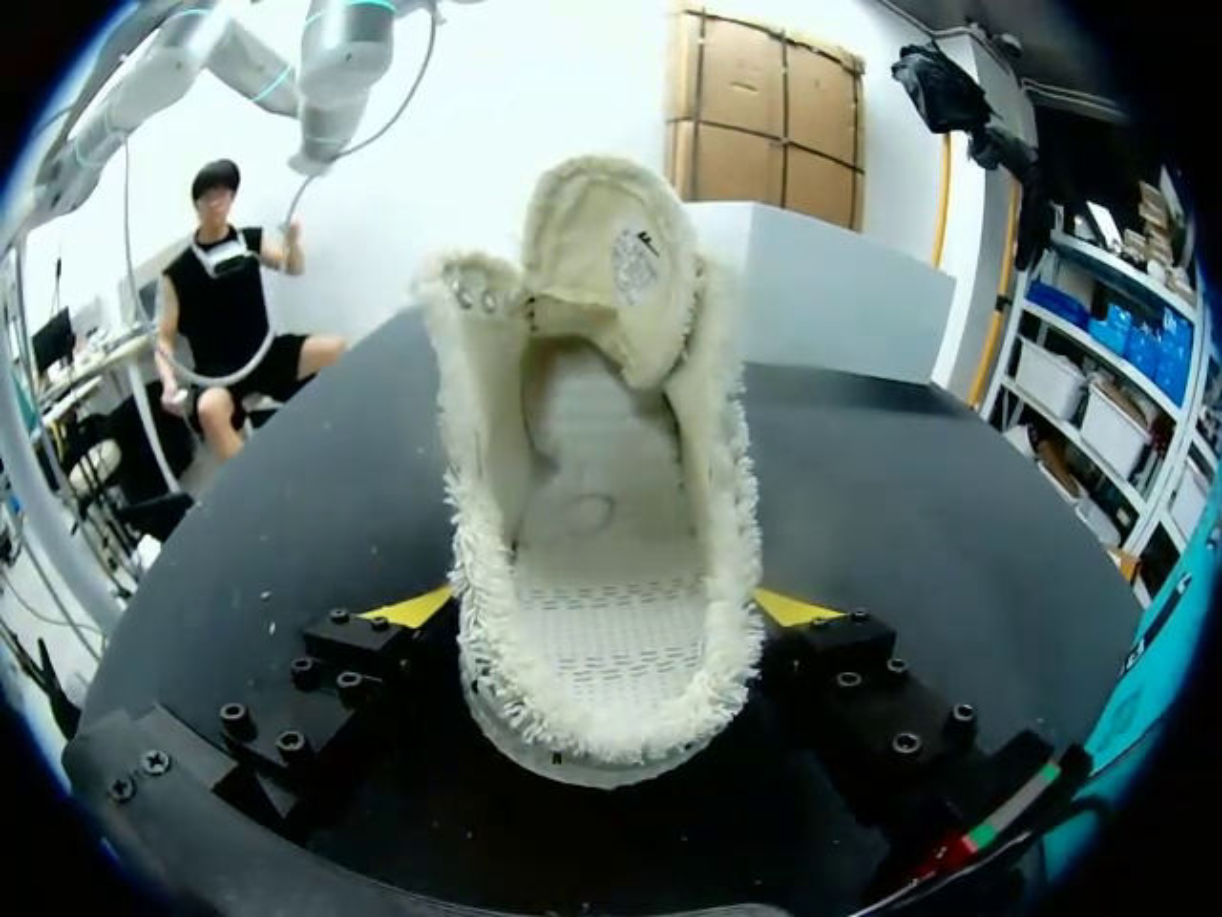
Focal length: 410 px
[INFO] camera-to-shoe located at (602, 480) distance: 138 mm.
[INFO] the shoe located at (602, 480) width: 75 mm.
